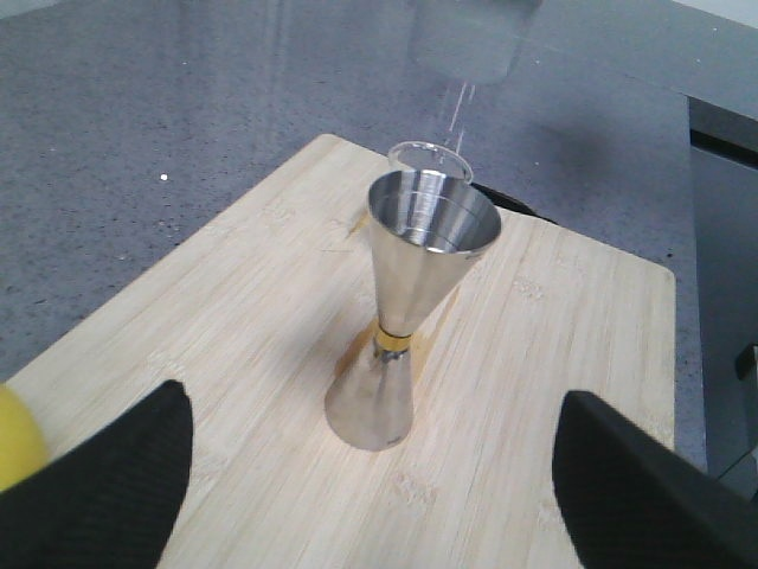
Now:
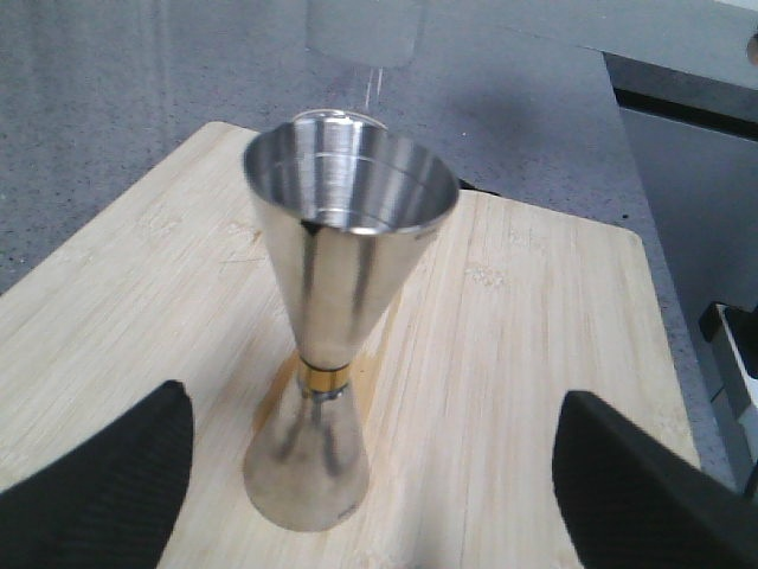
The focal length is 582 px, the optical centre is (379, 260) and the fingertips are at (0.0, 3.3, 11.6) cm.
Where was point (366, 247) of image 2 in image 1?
[433, 259]
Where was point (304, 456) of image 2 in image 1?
[370, 395]
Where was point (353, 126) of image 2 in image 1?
[440, 176]
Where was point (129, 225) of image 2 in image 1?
[258, 212]
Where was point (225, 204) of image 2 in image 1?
[329, 204]
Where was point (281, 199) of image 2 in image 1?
[385, 219]
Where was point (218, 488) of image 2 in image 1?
[307, 410]
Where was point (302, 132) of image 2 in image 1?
[406, 177]
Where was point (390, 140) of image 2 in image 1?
[463, 188]
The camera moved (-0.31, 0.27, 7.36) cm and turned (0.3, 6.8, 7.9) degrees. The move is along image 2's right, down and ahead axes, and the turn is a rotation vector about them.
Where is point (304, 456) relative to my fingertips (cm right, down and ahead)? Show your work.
Match in image 1: (370, 395)
Lens distortion: small
Without the rotation = (370, 395) rotated by (-0.3, -6.8, -7.9) degrees = (320, 404)
Disparity in y = 404 - 456 = -52 px
Pixels from centre = 404 - 260 = 144 px
Depth = (focal length × move down - pixels from centre × move ahead) / disparity = (582 × 0.27 - 144 × 7.36) / (-52) = (157.14 - 1059.84) / (-52) = -902.7 / (-52) = 17.4 cm
Right of the camera = (x - centre x) × depth / focal length = (304 - 379) × 17.4 / 582 = -2.2 cm
Down from the camera = (y - centre y) × depth / focal length = (456 - 260) × 17.4 / 582 = 5.9 cm
Offset = (right, down, depth) - fingertips = (-2.2, 5.9, 17.4) - (0.0, 3.3, 11.6) = (-2.2, 2.6, 5.8) cm
Between the fingers? no
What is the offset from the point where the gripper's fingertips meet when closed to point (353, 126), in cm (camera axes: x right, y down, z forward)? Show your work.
Match in image 1: (440, 176)
Lens distortion: small
Without the rotation = (440, 176) rotated by (-0.3, -6.8, -7.9) degrees = (359, 177)
Disparity in y = 177 - 126 = 51 px
Pixels from centre = 177 - 260 = -83 px
Depth = (focal length × move down - pixels from centre × move ahead) / disparity = (582 × 0.27 - (-83) × 7.36) / 51 = (157.14 - (-610.88)) / 51 = 768.02 / 51 = 15.1 cm
Right of the camera = (x - centre x) × depth / focal length = (353 - 379) × 15.1 / 582 = -0.7 cm
Down from the camera = (y - centre y) × depth / focal length = (126 - 260) × 15.1 / 582 = -3.5 cm
Offset = (right, down, depth) - fingertips = (-0.7, -3.5, 15.1) - (0.0, 3.3, 11.6) = (-0.7, -6.8, 3.5) cm
Between the fingers? no
